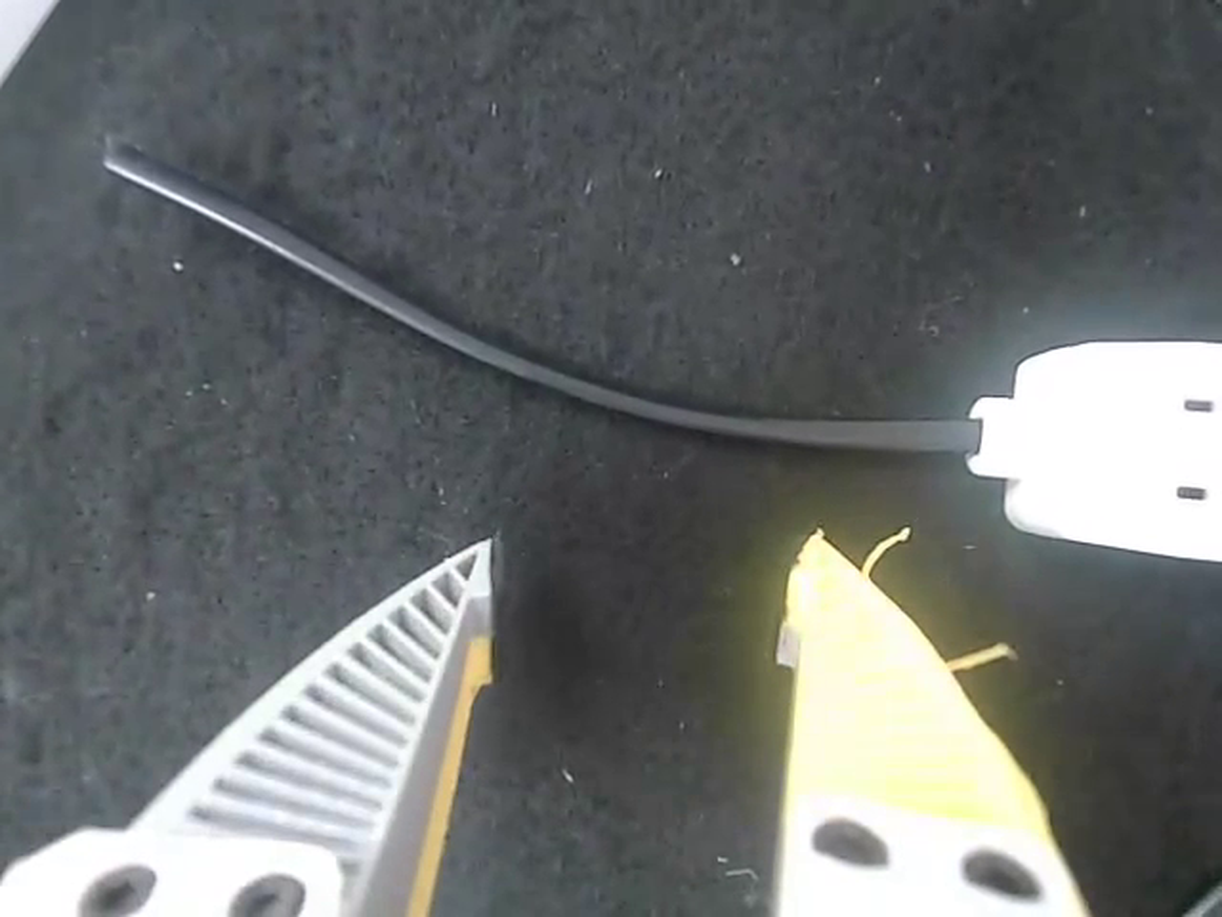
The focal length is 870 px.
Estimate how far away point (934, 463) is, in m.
0.134
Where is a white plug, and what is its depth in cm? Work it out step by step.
Position in the image: (1104, 440)
Edge pixels: (1095, 342), (1095, 543)
Apparent span = 543 - 342 = 201 px
Physical span ≈ 2.7 cm
Depth = focal length · physical span / apparent span = 870 · 2.7 / 201 = 11.7 cm
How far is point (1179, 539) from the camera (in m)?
0.116
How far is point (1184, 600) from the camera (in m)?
0.135
